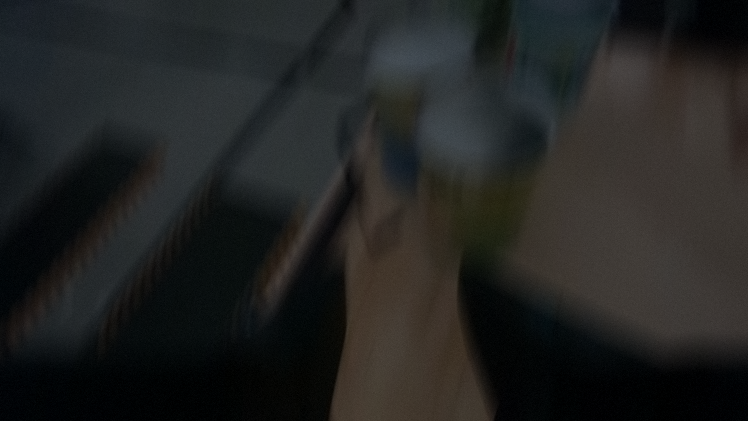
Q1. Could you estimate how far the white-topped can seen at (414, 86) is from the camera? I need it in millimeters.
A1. 201

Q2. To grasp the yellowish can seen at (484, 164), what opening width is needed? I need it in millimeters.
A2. 58

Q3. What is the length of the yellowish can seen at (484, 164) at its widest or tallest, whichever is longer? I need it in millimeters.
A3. 113

